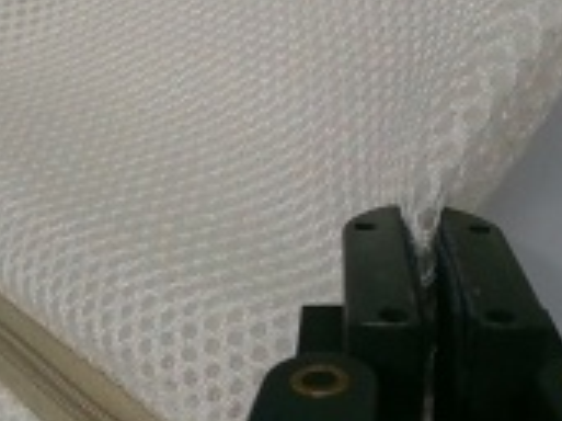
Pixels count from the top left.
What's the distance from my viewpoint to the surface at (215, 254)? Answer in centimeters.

15.5 cm

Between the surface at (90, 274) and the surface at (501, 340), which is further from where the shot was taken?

the surface at (90, 274)

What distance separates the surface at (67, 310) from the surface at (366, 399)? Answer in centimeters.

10.1 cm

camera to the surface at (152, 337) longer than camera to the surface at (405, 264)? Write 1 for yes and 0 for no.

1

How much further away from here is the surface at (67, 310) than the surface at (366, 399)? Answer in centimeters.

8.6 cm

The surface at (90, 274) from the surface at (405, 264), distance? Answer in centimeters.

8.7 cm

